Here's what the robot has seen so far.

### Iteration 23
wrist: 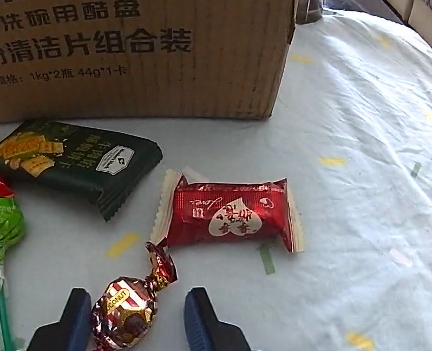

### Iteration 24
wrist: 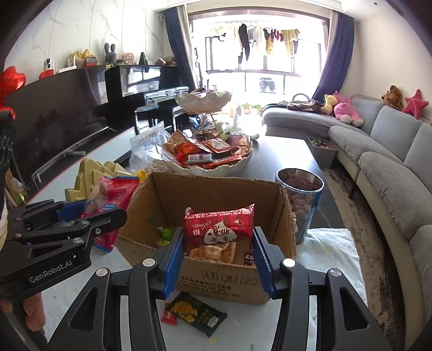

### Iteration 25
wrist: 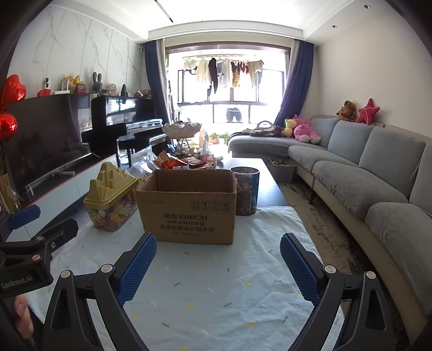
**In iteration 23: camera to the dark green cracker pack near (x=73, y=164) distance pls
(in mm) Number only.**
134

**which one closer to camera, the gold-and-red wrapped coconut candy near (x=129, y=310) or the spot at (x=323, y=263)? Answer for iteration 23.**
gold-and-red wrapped coconut candy near (x=129, y=310)

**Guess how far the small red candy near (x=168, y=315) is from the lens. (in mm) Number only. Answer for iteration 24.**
193

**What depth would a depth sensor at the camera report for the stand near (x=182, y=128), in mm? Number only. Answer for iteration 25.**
664

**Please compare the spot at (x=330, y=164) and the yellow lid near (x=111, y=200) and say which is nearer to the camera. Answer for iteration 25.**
yellow lid near (x=111, y=200)

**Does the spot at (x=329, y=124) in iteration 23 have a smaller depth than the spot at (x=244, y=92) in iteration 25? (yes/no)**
Yes

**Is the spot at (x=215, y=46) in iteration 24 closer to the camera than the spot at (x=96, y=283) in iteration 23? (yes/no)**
No

